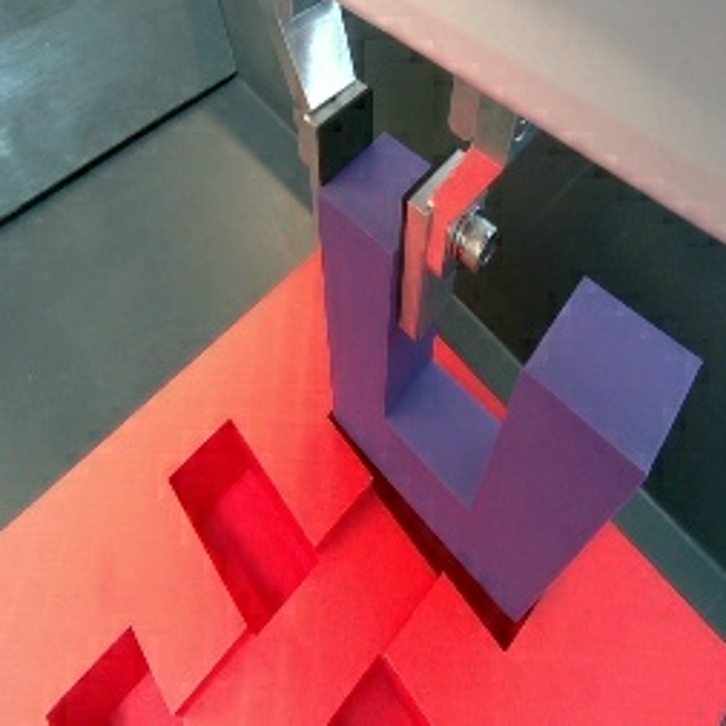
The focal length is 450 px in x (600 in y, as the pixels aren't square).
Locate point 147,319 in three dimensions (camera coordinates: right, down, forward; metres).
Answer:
(-0.144, -0.022, 0.297)

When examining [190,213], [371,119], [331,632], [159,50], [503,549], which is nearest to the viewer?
[371,119]

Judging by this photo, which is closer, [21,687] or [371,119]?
[371,119]

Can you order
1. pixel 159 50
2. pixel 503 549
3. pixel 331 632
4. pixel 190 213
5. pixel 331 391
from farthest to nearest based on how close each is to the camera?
1. pixel 159 50
2. pixel 190 213
3. pixel 331 391
4. pixel 331 632
5. pixel 503 549

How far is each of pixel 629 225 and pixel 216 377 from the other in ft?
0.687

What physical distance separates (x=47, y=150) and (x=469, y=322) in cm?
33.3

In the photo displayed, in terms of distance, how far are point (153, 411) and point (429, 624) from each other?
0.143 metres

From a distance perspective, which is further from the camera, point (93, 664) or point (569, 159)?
point (569, 159)

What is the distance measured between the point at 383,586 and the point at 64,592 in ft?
0.424

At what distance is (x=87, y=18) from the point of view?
1.138 feet

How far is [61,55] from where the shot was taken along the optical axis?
13.39 inches

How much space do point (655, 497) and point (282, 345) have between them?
0.701 feet

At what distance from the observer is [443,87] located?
0.260 m

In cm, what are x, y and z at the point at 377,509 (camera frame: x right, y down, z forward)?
(0.6, 4.9, 20.1)

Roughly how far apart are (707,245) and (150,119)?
39.2 centimetres

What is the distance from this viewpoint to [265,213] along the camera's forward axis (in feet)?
1.104

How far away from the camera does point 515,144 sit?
0.335ft

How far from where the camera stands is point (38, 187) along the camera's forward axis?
337 mm

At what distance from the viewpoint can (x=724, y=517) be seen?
0.228 metres

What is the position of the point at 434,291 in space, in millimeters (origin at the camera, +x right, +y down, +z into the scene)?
(22, -16, 137)

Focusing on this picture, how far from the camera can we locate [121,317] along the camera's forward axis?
29.7cm

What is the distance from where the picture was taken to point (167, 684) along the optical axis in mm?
165

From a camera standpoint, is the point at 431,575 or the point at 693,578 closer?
the point at 431,575
